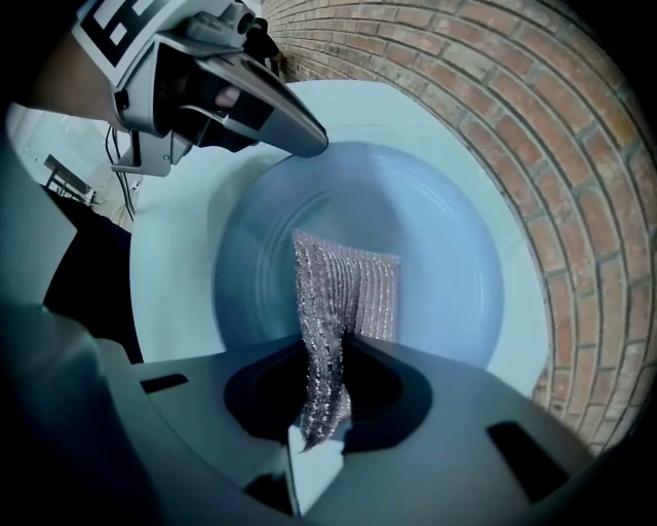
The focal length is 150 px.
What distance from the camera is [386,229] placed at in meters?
0.143

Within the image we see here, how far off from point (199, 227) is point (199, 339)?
108 millimetres

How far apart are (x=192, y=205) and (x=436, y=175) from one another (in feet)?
0.868

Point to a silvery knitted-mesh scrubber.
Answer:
(344, 293)

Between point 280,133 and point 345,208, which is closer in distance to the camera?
point 280,133

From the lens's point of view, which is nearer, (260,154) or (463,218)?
(463,218)

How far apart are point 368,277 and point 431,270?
6.9 cm

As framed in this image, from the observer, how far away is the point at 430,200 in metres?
0.143

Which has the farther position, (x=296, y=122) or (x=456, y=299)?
(x=456, y=299)

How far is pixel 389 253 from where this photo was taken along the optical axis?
0.450 feet

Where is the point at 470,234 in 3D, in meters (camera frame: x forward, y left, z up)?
(0.130, -0.146, 0.028)

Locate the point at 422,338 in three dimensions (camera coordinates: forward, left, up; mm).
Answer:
(122, -83, -71)

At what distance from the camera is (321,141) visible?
0.100m

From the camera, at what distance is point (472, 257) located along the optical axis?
130 millimetres

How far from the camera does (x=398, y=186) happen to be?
0.145m

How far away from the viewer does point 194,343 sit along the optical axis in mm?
102

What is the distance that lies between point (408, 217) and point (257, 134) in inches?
5.80

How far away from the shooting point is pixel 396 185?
145mm
